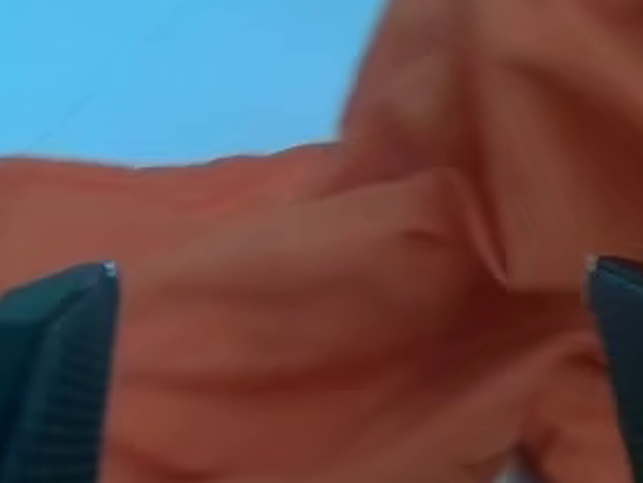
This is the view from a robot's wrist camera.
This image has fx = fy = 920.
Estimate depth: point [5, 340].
Its depth is about 3.1in.
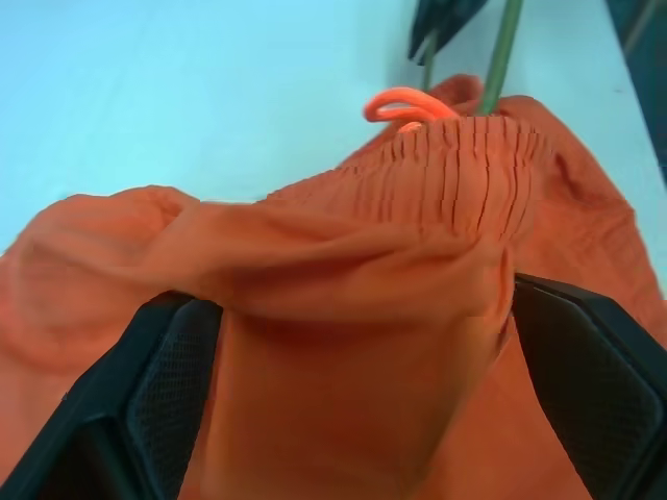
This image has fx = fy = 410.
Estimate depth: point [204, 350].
Its depth is about 3.3in.
